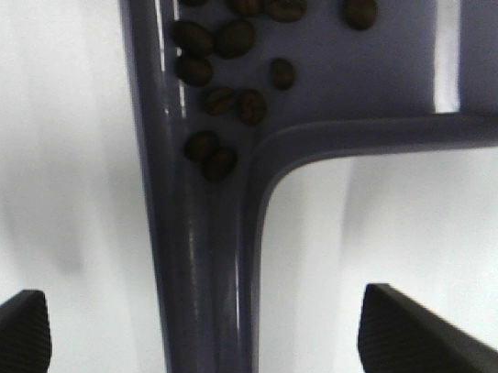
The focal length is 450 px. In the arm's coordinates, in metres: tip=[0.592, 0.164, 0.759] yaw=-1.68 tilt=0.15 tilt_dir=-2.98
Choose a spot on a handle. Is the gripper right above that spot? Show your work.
Handle: pixel (204, 303)
Spot straight below the gripper: (196, 236)
Gap right in the image ~ 0.003 m
Gap up in the image ~ -0.028 m
Image right, in the arm's axes = (cos(yaw), sin(yaw)) = (cos(-1.68), sin(-1.68)) = (-0.109, -0.994)
Image up, in the arm's axes = (-sin(yaw), cos(yaw)) = (0.994, -0.109)
Move = gap right * image right + gap up * image up = 0.003 * (-0.109, -0.994) + (-0.028) * (0.994, -0.109) = (-0.028, 0.000) m
Goal = tip + move = (0.592, 0.164) + (-0.028, 0.000) = (0.564, 0.164) m
Distance to move = sqrt((-0.028)**2 + 0.000**2) = 0.028 m
Lined up (within 0.02 m)? 0.028 >= 0.02, so no
